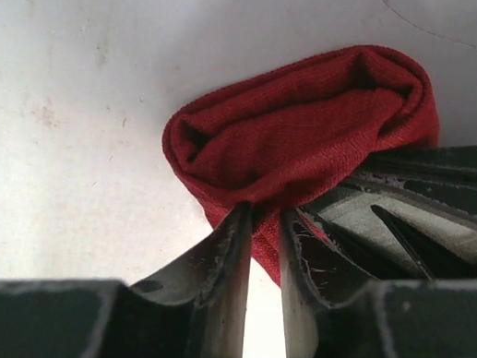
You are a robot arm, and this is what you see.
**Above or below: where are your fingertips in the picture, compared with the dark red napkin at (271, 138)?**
below

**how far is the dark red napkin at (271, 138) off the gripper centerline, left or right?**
0.4 centimeters right

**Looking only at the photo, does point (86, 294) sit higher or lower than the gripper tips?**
lower

